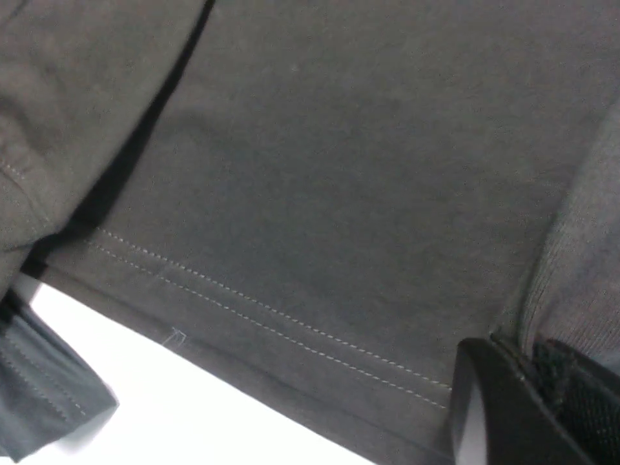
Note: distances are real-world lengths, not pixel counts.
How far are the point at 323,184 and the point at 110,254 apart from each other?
82 mm

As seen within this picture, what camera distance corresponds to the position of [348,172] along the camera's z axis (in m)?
0.180

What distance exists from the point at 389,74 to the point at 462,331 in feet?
0.263

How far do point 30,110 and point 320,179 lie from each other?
0.107m

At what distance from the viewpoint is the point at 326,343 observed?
191mm

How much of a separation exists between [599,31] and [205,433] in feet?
0.581

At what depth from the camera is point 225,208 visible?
193 millimetres

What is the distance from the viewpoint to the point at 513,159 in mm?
167

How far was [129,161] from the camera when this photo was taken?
0.653ft

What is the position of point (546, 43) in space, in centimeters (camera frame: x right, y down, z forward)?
(6.4, -5.1, 16.1)

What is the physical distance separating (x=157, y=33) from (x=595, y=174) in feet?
0.442

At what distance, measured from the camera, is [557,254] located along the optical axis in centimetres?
14.8

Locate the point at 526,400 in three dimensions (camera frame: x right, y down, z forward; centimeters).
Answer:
(3.4, 2.7, 9.5)

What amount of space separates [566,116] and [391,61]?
0.050m

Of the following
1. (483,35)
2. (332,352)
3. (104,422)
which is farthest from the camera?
(104,422)

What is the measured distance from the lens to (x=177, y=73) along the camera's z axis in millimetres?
189

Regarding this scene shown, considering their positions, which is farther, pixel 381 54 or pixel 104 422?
pixel 104 422

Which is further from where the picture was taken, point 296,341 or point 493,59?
point 296,341

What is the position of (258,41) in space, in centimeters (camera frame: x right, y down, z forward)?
(-1.6, -5.9, 18.1)

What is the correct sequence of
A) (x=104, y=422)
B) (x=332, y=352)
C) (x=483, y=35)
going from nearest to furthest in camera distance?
1. (x=483, y=35)
2. (x=332, y=352)
3. (x=104, y=422)

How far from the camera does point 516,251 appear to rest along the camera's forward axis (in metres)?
0.171

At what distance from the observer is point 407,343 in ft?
0.604
